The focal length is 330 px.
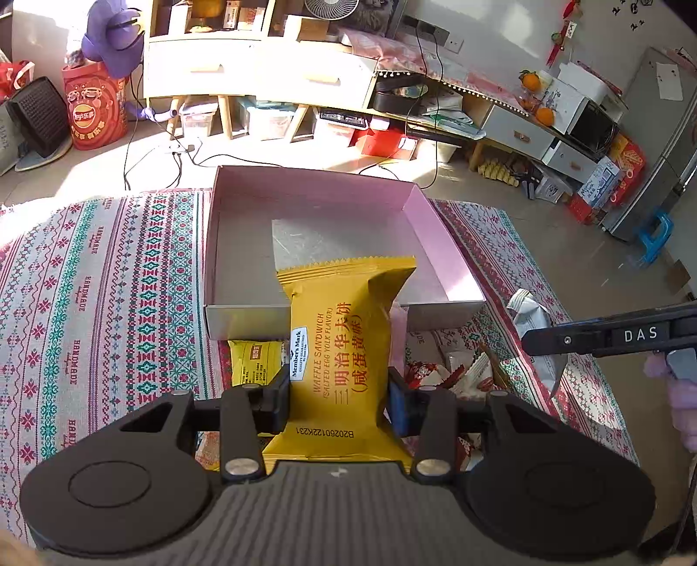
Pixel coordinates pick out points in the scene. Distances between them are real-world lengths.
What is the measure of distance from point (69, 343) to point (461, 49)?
1.661 meters

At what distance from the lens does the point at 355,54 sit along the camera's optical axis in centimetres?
85.1

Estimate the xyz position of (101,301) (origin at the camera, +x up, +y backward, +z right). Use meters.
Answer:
(-0.004, -0.238, -0.216)

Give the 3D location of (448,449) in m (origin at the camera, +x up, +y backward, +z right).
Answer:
(-0.035, -0.066, 0.025)

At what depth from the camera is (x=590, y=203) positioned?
1489 millimetres

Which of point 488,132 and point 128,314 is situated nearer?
point 128,314

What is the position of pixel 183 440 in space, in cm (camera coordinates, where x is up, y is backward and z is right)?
(-3.8, -7.3, -4.1)

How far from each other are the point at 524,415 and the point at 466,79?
53.64 inches

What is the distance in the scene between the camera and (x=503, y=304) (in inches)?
14.58

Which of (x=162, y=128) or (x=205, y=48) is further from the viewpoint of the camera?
(x=162, y=128)

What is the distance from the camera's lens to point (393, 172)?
1170 millimetres

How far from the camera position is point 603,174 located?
1.339 meters

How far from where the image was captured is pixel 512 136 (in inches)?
47.58

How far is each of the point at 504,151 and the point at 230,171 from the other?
159.8 centimetres

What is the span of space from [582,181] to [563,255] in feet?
2.103

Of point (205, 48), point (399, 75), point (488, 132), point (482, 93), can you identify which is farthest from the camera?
point (488, 132)

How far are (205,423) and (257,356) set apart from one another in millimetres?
136

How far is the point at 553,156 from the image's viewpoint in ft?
4.240

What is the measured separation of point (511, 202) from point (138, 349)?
1616mm

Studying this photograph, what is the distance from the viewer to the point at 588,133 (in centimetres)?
117.4

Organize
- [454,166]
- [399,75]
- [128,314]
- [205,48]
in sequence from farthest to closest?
[454,166]
[399,75]
[205,48]
[128,314]

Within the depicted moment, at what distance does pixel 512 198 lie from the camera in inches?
55.61

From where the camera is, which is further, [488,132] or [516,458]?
[488,132]
